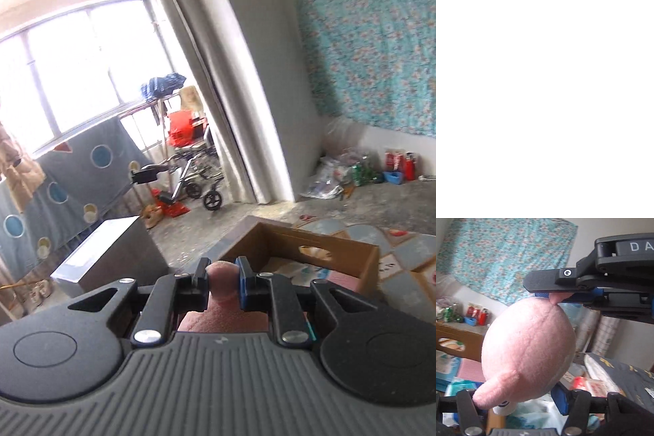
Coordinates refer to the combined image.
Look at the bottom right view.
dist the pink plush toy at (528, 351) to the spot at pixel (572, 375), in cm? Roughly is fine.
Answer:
Best guess: 60 cm.
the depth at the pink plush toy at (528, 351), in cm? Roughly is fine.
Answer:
Estimated at 10 cm.
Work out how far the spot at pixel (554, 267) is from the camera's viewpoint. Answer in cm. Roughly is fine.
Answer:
Roughly 182 cm.
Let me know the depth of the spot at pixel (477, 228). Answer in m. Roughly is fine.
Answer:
I'd estimate 1.52 m.
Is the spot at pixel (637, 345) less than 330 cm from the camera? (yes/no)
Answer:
yes
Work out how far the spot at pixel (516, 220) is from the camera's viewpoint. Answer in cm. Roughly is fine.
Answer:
Around 157 cm.
